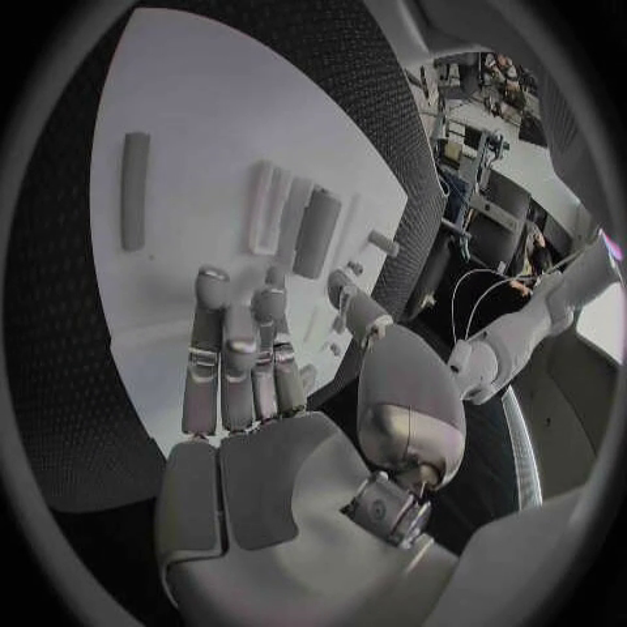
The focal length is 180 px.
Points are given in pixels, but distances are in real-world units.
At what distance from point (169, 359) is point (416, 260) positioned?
0.62 m

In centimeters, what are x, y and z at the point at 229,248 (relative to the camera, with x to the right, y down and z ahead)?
(-6.0, -3.8, 12.0)

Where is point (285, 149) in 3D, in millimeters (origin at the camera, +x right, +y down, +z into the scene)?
(-17, -97, 109)

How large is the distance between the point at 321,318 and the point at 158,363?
0.664 ft

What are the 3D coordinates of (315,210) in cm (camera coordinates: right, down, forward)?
(0.5, -6.2, 12.6)

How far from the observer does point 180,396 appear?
14.7cm

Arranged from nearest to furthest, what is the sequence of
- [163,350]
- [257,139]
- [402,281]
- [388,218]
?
[257,139] < [163,350] < [388,218] < [402,281]

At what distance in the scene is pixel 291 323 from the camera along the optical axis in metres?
0.21

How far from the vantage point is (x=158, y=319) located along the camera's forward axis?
102mm

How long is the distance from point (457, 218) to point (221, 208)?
1367 millimetres

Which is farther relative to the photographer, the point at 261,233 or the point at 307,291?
the point at 307,291

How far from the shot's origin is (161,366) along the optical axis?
117 millimetres

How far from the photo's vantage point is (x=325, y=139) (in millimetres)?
123

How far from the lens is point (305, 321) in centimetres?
23.1

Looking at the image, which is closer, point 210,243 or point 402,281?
point 210,243

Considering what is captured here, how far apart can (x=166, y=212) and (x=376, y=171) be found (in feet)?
0.72

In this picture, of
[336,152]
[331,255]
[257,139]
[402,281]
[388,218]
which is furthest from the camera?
[402,281]

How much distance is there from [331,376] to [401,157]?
0.40 m

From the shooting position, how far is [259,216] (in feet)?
0.39

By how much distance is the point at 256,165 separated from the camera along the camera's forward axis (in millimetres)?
103

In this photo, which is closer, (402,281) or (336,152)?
(336,152)

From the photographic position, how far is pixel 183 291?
109 millimetres

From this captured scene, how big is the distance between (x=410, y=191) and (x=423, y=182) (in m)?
0.07
